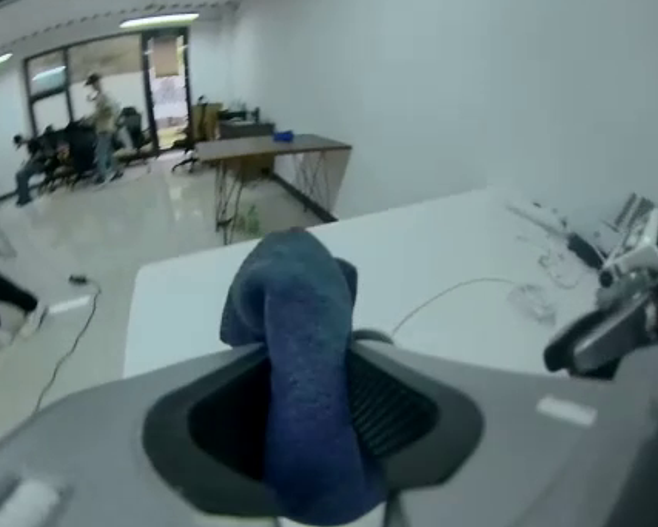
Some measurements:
What depth would a depth sensor at the camera report for point (x=207, y=287)?
1.1 ft
Between point (x=271, y=210) and point (x=307, y=270), which is further from where the shot was taken?
point (x=271, y=210)
From where this photo was taken, how far away is point (x=222, y=26)?
8.6 ft
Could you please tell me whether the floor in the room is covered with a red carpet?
No, it isn't.
Tell me how far into the scene the cloth at (x=298, y=333) sits, measured from the camera.
0.3 ft
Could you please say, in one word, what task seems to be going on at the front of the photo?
Holding
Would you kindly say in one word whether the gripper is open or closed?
Closed
